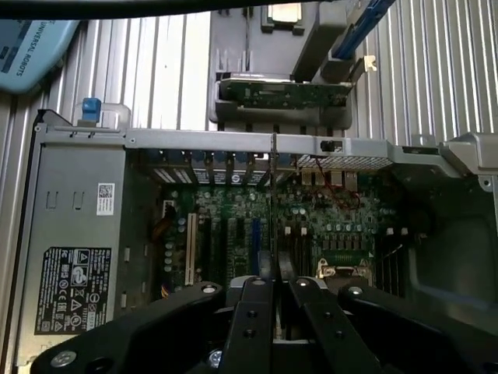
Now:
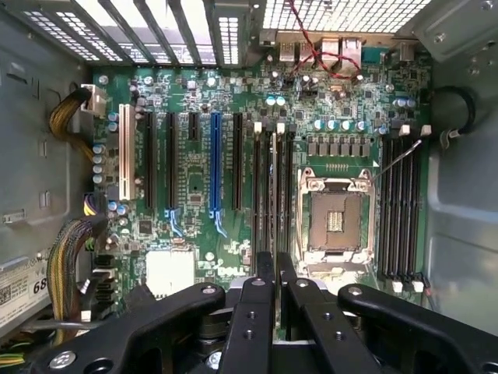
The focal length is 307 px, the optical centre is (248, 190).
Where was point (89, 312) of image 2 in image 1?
out of view
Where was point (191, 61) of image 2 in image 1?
[240, 182]
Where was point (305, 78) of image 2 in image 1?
[319, 195]
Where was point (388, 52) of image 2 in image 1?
[374, 176]
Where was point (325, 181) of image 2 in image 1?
[335, 269]
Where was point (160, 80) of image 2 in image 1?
[216, 195]
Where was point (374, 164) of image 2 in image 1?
[370, 255]
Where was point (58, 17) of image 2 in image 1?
[172, 169]
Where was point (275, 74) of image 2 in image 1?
[298, 193]
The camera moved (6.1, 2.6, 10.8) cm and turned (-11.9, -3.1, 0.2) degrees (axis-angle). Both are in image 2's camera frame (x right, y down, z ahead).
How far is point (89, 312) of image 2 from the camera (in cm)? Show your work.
Same point in image 1: out of view, so can't triangulate
Depth by eye ≈ 24.1 cm
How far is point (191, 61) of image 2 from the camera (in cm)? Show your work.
Same point in image 1: (240, 182)
Lens distortion: small
Corrected for the turn = (240, 182) rotated by (11.9, 3.1, -0.2) degrees = (257, 117)
Parallax in x = 257 − 191 = 66 px
Pixels from centre = 257 − 248 = 9 px
Depth = (focal length × move right − pixels from centre × move ahead) ÷ parallax = (307 × 6.1 − 9 × 10.8) ÷ 66 = (1872.7 − 97.2) ÷ 66 = 1775.5 ÷ 66 = 26.9 cm
